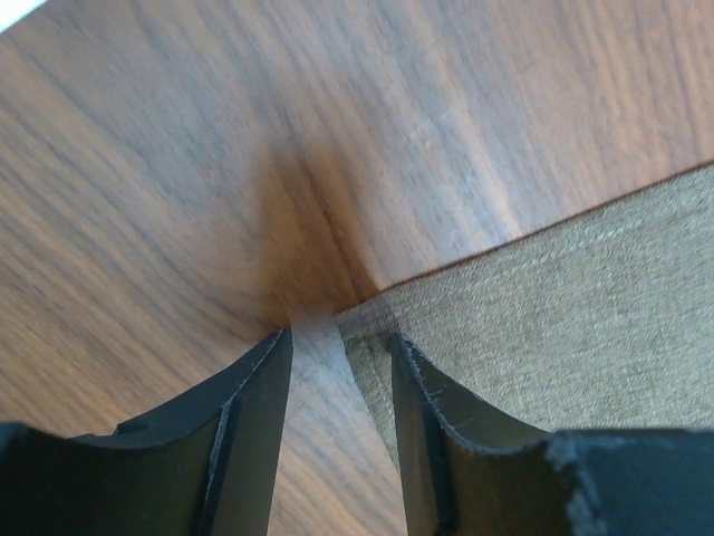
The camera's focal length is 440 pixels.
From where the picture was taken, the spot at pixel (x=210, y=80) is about 12.1 cm away.
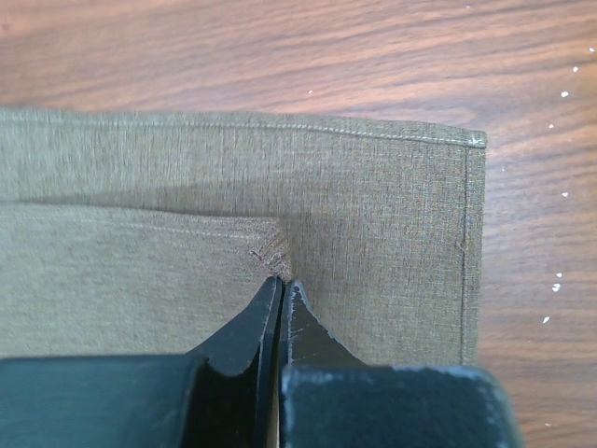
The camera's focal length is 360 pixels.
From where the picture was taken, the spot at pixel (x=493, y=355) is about 20.7 cm away.
